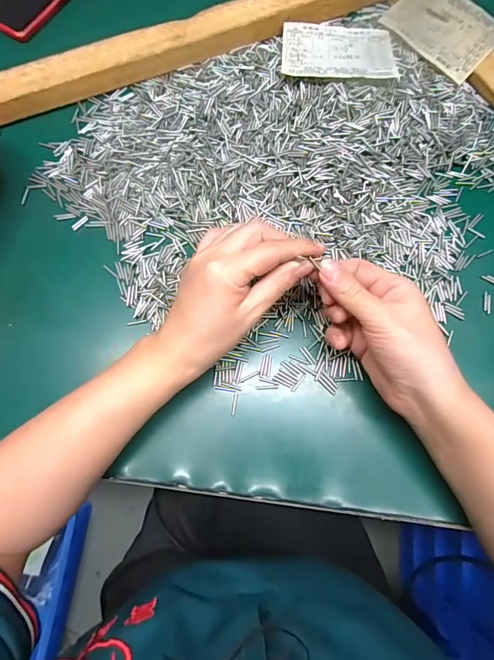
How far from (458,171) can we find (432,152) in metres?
0.032

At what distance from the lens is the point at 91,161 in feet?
1.219

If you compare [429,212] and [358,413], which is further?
[429,212]

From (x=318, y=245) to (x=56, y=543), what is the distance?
3.335 feet

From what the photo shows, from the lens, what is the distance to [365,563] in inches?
16.52

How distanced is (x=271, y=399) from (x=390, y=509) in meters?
0.122

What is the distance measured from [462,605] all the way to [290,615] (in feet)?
2.167

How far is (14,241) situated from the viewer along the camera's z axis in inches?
13.91

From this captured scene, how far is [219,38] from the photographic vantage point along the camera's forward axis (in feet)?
1.254

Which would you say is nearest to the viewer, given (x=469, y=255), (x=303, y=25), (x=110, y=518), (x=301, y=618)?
(x=301, y=618)

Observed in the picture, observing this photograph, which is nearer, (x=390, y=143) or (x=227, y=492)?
(x=227, y=492)

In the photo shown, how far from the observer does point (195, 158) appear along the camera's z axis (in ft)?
1.185

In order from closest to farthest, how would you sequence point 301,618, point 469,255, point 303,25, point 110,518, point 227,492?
point 301,618, point 227,492, point 469,255, point 303,25, point 110,518

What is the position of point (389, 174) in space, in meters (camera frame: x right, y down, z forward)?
(0.135, -0.147, 0.361)

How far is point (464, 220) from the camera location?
35.6 centimetres

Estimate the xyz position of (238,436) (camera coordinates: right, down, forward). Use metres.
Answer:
(-0.007, 0.088, 0.326)

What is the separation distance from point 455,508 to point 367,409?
91 mm

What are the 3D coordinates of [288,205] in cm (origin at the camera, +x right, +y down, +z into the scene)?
(3.8, -11.6, 35.7)

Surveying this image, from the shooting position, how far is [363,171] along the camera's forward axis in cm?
35.6

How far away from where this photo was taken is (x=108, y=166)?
1.212 ft

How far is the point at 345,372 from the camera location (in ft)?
1.078

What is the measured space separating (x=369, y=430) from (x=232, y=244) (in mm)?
185

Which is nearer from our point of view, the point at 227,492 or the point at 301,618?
the point at 301,618
